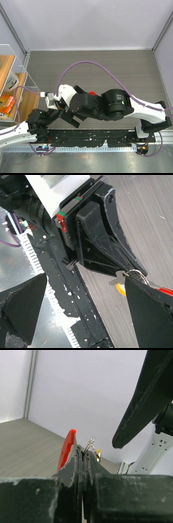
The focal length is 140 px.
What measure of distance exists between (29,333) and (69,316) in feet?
1.363

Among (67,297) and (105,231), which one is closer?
(105,231)

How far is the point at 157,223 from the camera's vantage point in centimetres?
52.9

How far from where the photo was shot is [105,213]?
0.138 m

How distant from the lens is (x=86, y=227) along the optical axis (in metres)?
0.124

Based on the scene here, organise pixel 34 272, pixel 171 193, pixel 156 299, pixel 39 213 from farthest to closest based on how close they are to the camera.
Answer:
pixel 171 193 > pixel 34 272 > pixel 39 213 > pixel 156 299

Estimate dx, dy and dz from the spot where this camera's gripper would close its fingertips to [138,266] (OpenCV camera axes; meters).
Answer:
(0.066, -0.011, 0.025)

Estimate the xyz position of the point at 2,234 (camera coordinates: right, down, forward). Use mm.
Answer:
(-286, -91, 478)

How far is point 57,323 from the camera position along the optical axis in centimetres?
49.7

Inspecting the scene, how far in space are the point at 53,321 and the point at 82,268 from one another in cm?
21.5

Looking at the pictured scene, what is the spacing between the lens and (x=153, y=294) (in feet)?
0.303

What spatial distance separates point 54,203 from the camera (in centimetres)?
12.0

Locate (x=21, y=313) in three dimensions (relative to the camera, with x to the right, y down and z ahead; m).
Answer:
(-0.044, 0.035, 0.094)

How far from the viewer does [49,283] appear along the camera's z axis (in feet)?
1.615

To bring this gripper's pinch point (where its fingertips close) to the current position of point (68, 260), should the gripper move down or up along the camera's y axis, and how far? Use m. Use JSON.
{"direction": "up", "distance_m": 0.019}

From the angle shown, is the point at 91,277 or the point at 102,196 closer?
the point at 102,196

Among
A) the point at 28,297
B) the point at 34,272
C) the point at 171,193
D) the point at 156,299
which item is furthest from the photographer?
the point at 171,193

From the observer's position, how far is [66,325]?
500 millimetres

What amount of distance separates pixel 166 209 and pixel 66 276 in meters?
0.454

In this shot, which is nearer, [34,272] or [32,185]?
[32,185]

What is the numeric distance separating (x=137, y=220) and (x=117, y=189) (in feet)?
0.447

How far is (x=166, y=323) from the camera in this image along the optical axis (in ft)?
0.236

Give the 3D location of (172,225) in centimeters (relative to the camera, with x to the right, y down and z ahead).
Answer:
(32.9, -13.6, 53.5)

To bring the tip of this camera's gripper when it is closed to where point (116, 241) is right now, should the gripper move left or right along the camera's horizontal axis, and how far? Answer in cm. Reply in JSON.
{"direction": "right", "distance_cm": 3.6}

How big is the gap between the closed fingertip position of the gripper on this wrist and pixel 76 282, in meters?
0.360

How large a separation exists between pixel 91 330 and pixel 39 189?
1.663 ft

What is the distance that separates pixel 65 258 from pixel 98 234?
68 millimetres
